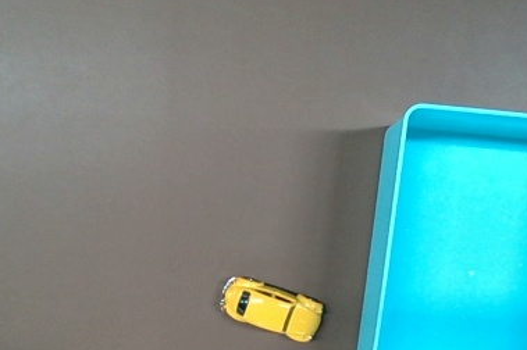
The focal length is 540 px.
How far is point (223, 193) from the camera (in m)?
0.573
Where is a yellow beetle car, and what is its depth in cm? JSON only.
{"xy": [253, 302], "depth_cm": 55.8}
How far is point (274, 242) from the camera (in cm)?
58.0
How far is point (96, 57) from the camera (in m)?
0.553
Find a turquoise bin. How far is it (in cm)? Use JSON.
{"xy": [519, 225], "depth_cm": 56.8}
